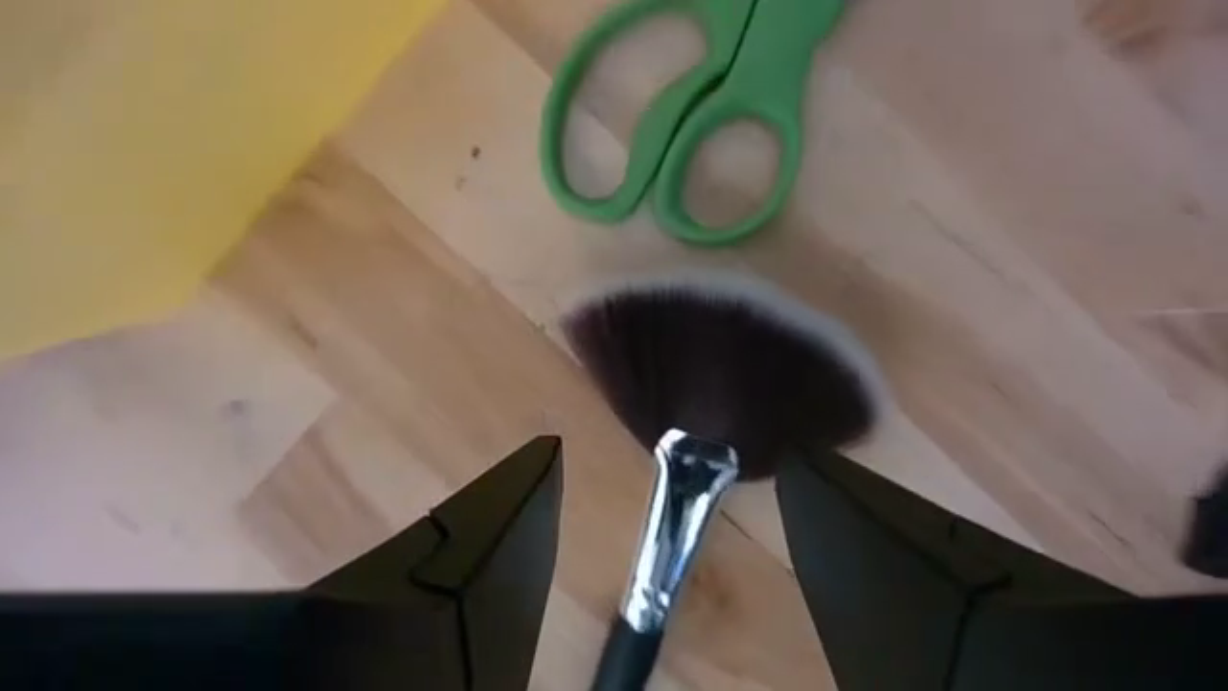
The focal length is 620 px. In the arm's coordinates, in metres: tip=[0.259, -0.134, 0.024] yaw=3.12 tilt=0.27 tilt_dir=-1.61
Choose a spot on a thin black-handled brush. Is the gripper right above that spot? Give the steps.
Thin black-handled brush: at (735, 377)
Where the gripper would land: (663, 424)
Gap right in the picture ≈ 0.017 m
Gap up in the picture ≈ 0.010 m
Picture right, in the arm's axes = (cos(yaw), sin(yaw)) = (cos(3.12), sin(3.12)) = (-1.000, 0.022)
Picture up, in the arm's axes = (-sin(yaw), cos(yaw)) = (-0.022, -1.000)
Move = gap right · picture right + gap up · picture up = 0.017 · (-1.000, 0.022) + 0.010 · (-0.022, -1.000) = (-0.017, -0.010) m
Goal = tip + move = (0.259, -0.134) + (-0.017, -0.010) = (0.242, -0.144) m
Distance to move = √((-0.017)² + (-0.010)²) = 0.01972 m
Lined up (within 0.02 m)? 0.01972 < 0.02, so yes
